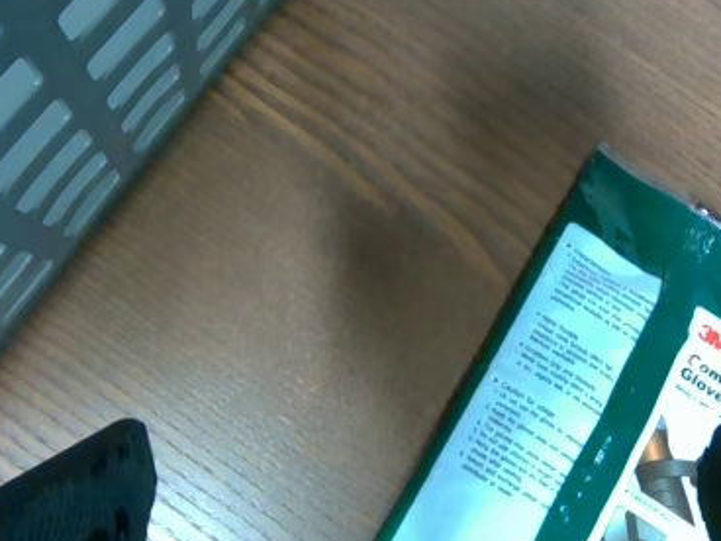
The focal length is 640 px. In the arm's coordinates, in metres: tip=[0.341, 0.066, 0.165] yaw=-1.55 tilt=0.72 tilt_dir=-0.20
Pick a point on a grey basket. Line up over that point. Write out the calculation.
Grey basket: at (24, 8)
Spot straight below the gripper: (338, 416)
Gap right in the picture: about -0.072 m
Gap up in the picture: about 0.078 m
Picture right, in the arm's axes = (cos(yaw), sin(yaw)) = (cos(-1.55), sin(-1.55)) = (0.021, -1.000)
Picture up, in the arm's axes = (-sin(yaw), cos(yaw)) = (1.000, 0.021)
Move = gap right * picture right + gap up * picture up = -0.072 * (0.021, -1.000) + 0.078 * (1.000, 0.021) = (0.076, 0.074) m
Goal = tip + move = (0.341, 0.066) + (0.076, 0.074) = (0.417, 0.140) m
Length of the move = sqrt(0.076^2 + 0.074^2) = 0.106 m
Lined up before moving (within 0.02 m)? 0.106 >= 0.02, so no
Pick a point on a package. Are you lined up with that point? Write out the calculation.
Package: at (661, 332)
Spot straight below the gripper: (338, 416)
Gap right in the picture: about 0.139 m
Gap up in the picture: about 0.037 m
Picture right, in the arm's axes = (cos(yaw), sin(yaw)) = (cos(-1.55), sin(-1.55)) = (0.021, -1.000)
Picture up, in the arm's axes = (-sin(yaw), cos(yaw)) = (1.000, 0.021)
Move = gap right * picture right + gap up * picture up = 0.139 * (0.021, -1.000) + 0.037 * (1.000, 0.021) = (0.040, -0.138) m
Goal = tip + move = (0.341, 0.066) + (0.040, -0.138) = (0.381, -0.072) m
Length of the move = sqrt(0.040^2 + (-0.138)^2) = 0.144 m
Lined up (within 0.02 m)? 0.144 >= 0.02, so no
